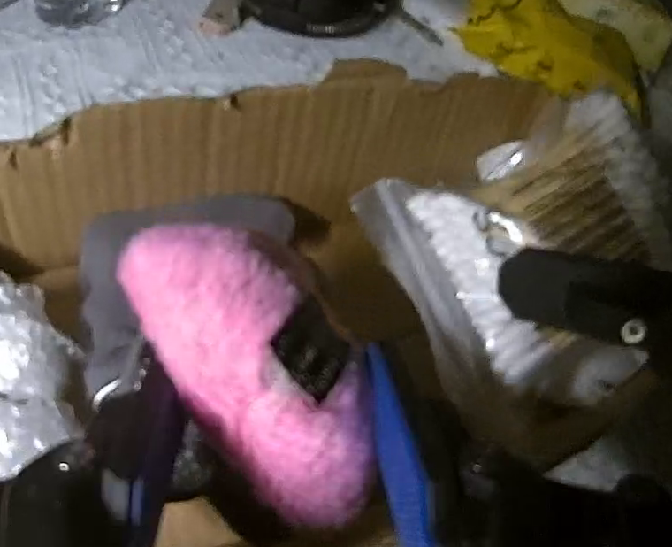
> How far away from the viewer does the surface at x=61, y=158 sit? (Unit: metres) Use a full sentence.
From the lens, the surface at x=61, y=158 is about 0.15 m away.
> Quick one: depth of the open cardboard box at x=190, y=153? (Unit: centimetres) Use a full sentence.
The estimated depth of the open cardboard box at x=190, y=153 from the camera is 17 cm.
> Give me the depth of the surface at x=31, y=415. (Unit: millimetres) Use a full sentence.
The surface at x=31, y=415 lies at roughly 125 mm from the camera.
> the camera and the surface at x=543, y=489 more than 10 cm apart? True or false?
False.
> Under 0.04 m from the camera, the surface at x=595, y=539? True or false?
False.
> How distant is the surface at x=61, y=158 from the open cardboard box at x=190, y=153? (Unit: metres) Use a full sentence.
The open cardboard box at x=190, y=153 and the surface at x=61, y=158 are 0.04 m apart.
